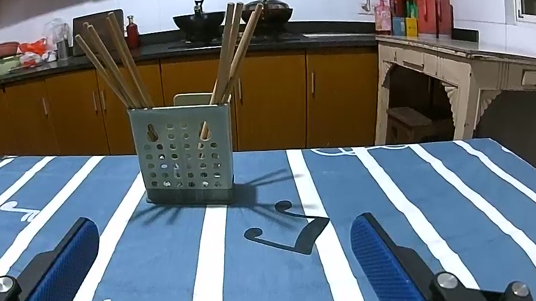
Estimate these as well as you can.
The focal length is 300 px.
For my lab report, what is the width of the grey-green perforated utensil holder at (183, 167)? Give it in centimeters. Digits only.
13.1
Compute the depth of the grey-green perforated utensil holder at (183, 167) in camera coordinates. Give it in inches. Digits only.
16.2
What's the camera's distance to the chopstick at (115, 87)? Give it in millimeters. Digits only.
370
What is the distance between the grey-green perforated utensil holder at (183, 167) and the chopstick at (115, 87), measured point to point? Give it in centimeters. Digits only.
14.1
